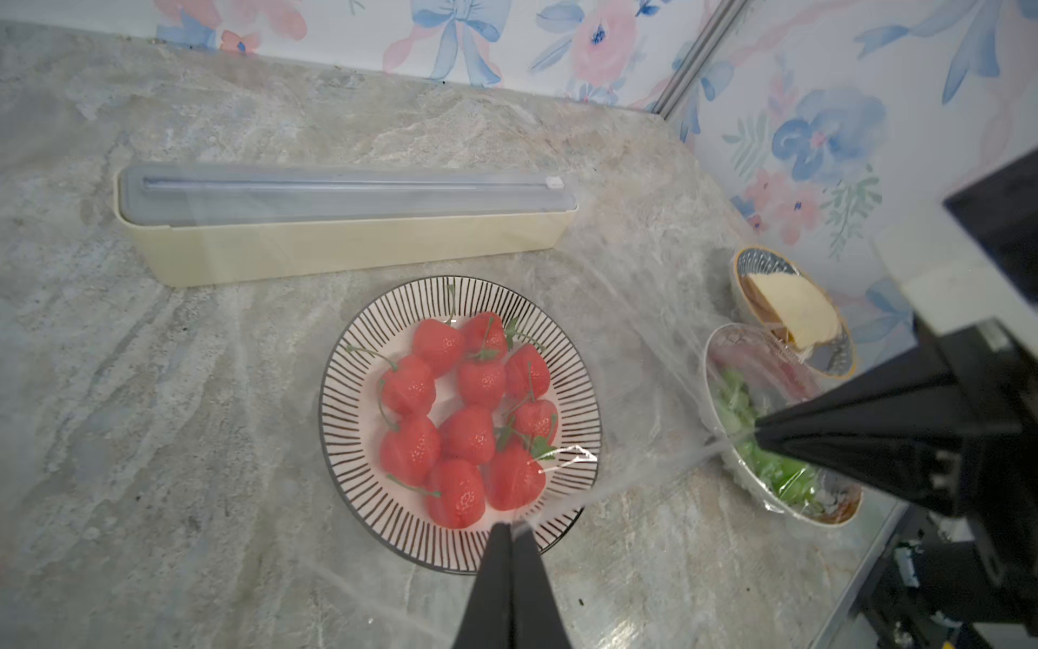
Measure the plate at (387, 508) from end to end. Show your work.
Actual size ≈ 19.9 cm
Edges: (342, 496), (564, 333)
Size in pixels = √((564 − 342)² + (496 − 333)²) = 275 px
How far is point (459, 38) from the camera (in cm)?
51.4
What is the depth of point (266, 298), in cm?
27.5
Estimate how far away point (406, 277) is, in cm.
33.2
